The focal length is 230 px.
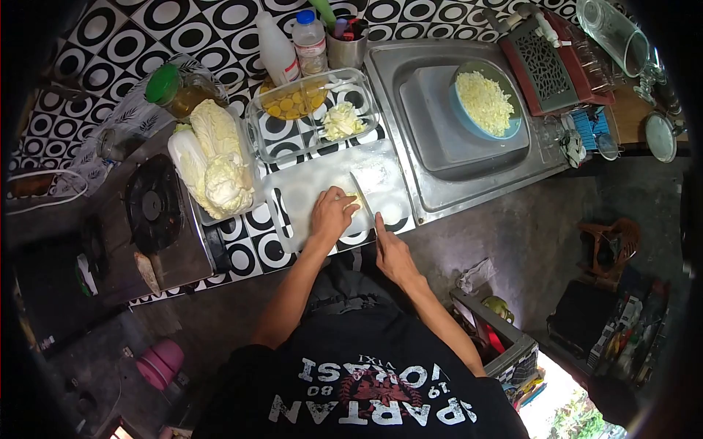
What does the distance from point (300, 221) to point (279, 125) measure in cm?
24.0

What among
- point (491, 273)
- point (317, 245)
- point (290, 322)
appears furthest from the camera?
point (491, 273)

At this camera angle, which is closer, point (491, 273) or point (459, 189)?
point (459, 189)

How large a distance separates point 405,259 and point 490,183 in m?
0.347

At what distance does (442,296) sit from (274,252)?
1.304 metres

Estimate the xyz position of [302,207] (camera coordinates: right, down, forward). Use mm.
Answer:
(-116, -30, 519)

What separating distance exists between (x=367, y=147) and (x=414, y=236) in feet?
3.252

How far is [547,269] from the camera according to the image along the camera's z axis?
4.540 feet

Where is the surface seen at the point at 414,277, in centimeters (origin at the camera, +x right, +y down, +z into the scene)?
(12.2, 11.2, 42.3)

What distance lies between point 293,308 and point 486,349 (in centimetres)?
119.1

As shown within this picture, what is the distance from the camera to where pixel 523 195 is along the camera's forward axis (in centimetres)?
137.5

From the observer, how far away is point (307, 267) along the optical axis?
401 mm

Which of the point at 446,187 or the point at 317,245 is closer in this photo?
the point at 317,245

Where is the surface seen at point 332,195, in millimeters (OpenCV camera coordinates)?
(-42, -52, 466)

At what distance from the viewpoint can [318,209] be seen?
46.3 centimetres

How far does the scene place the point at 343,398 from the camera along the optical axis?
208 mm

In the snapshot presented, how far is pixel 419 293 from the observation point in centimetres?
40.3

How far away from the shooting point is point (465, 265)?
1423 millimetres

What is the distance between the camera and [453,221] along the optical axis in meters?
1.395

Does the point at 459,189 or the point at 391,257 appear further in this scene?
the point at 459,189

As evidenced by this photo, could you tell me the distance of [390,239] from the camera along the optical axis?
0.456 metres

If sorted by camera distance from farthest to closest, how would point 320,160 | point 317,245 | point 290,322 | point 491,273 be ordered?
point 491,273 > point 320,160 > point 317,245 > point 290,322

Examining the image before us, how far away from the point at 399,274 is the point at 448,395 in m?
0.253
